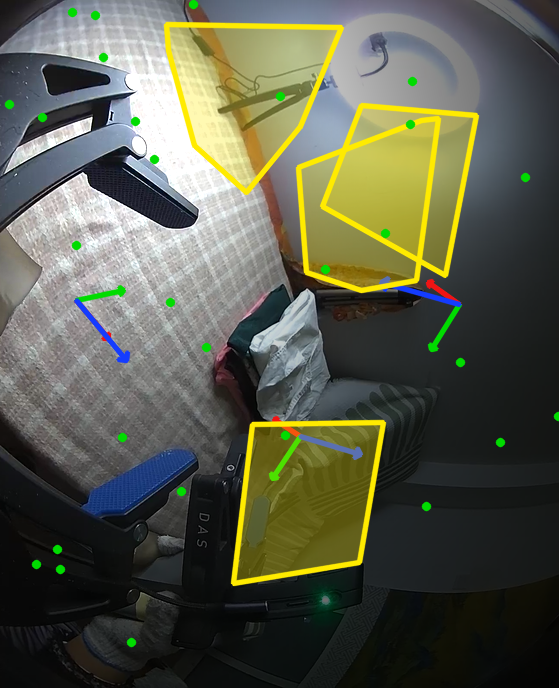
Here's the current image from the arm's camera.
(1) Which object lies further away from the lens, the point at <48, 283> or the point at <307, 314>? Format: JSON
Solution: {"estimate": "point at <307, 314>"}
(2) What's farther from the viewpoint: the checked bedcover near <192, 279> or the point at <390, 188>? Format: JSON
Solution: {"estimate": "point at <390, 188>"}
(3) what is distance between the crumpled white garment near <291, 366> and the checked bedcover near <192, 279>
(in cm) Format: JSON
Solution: {"estimate_cm": 20.7}
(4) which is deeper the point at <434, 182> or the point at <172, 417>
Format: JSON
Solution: {"estimate": "point at <434, 182>"}
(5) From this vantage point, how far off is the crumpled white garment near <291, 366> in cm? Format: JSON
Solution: {"estimate_cm": 43.2}
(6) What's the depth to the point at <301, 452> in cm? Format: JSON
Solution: {"estimate_cm": 64.2}
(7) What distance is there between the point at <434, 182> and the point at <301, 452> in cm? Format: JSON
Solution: {"estimate_cm": 70.1}
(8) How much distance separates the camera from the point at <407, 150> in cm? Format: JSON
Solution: {"estimate_cm": 36.5}
